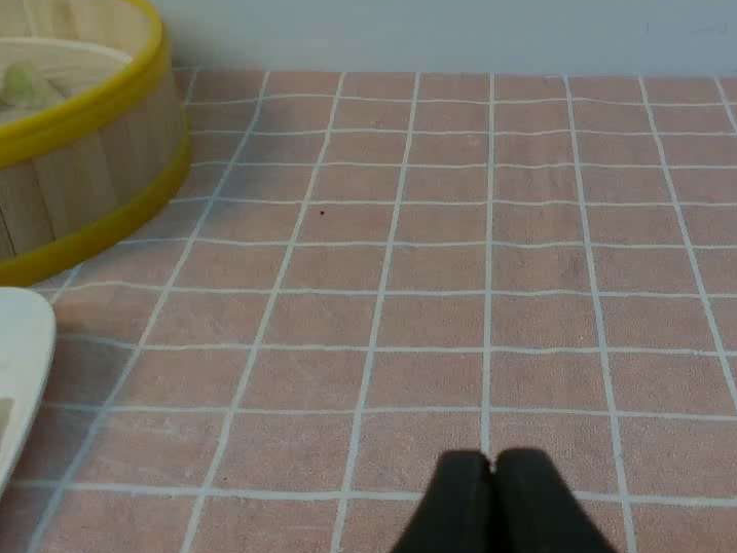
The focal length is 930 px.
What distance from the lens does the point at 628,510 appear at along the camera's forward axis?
11.87 inches

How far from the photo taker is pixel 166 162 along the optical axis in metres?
0.464

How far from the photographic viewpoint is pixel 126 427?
0.344 m

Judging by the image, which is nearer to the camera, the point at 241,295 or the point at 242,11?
the point at 241,295

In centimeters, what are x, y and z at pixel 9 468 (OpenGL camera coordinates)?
(-11.5, -6.2, -31.4)

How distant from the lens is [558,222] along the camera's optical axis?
17.31 inches

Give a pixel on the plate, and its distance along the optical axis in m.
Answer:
[6,343], 0.369 m

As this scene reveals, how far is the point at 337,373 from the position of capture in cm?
36.2

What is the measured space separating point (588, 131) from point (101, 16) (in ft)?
0.923

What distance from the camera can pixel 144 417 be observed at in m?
0.347

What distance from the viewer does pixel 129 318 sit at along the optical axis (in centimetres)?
39.5

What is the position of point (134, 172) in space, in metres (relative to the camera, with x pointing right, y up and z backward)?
(-0.108, 0.048, -0.441)

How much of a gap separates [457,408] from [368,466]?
42 millimetres

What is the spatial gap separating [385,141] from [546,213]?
108 mm

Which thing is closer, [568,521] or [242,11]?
[568,521]

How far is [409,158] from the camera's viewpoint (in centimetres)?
49.4

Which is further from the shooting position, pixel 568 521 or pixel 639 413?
pixel 639 413

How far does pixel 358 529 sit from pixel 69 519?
93 millimetres
